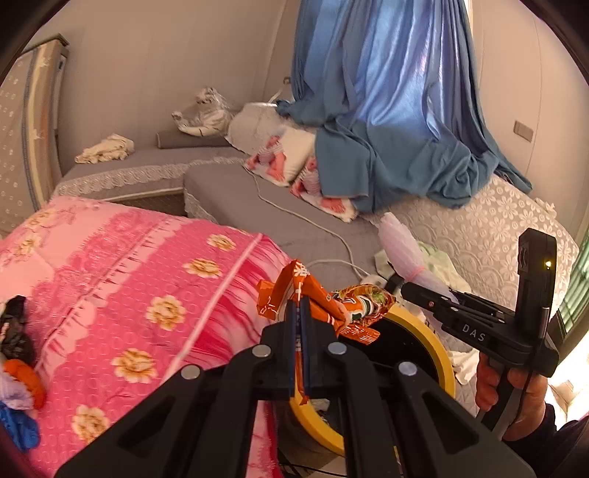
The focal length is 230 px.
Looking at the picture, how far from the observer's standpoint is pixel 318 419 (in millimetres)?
193

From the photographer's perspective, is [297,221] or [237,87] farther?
[237,87]

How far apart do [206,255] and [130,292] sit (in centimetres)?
13.0

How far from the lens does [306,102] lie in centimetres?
134.4

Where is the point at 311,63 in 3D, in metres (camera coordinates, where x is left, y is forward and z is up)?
(-0.125, 1.313, 1.442)

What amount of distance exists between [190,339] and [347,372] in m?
0.199

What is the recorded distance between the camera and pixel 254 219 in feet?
2.549

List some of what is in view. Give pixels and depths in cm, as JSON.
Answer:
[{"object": "pink flowered bedspread", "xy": [129, 279], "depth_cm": 25.0}, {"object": "orange snack wrapper", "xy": [313, 294], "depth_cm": 12.7}]

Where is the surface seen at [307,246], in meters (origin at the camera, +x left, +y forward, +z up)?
(-0.036, 0.692, 0.008)

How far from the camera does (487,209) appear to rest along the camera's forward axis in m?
0.646

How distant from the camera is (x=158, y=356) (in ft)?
0.577

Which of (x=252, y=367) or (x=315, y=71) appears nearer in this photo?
(x=252, y=367)

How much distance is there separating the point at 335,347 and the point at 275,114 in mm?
1876

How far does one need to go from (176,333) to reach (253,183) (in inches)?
39.85

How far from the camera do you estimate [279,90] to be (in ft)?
5.905

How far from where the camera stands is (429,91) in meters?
0.815

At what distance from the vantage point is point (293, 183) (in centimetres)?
113.4

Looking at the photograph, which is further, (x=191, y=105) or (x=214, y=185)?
(x=191, y=105)
